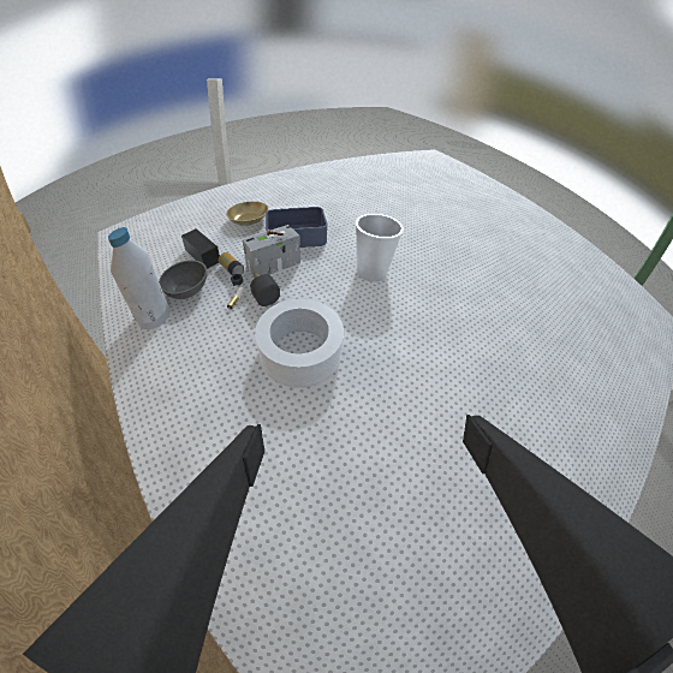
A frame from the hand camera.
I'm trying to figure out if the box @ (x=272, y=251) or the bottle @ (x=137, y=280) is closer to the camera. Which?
Looks like the bottle.

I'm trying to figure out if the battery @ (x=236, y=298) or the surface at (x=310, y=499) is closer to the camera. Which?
Looks like the surface at (x=310, y=499).

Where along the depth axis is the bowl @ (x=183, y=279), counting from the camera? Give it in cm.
About 51.9 cm.

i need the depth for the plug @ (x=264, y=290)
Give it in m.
Its depth is about 0.466 m.

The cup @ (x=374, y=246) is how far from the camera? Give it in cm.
Its depth is about 48.1 cm.

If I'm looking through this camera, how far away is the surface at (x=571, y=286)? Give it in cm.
It's roughly 60.2 cm from the lens.

